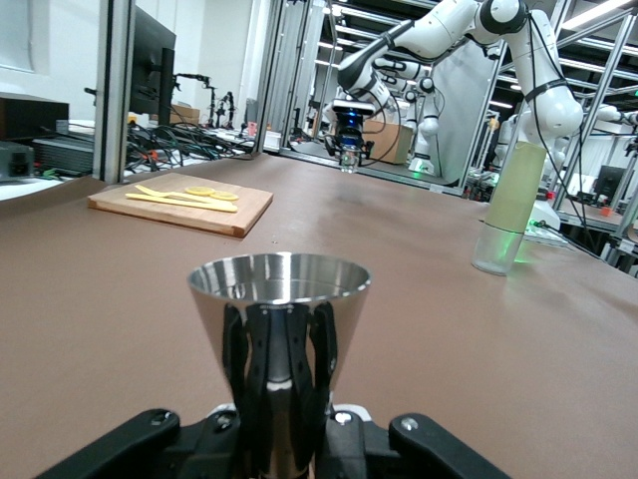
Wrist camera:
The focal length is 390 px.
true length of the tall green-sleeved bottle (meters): 0.230
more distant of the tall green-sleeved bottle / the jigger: tall green-sleeved bottle
